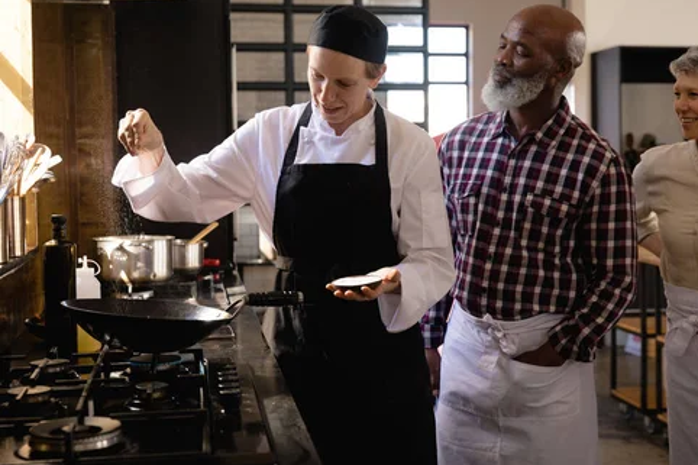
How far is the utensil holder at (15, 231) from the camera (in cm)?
226.2
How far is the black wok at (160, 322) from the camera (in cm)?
158.6
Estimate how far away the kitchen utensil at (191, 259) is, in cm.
335.5
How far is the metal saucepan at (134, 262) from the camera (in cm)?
295.1
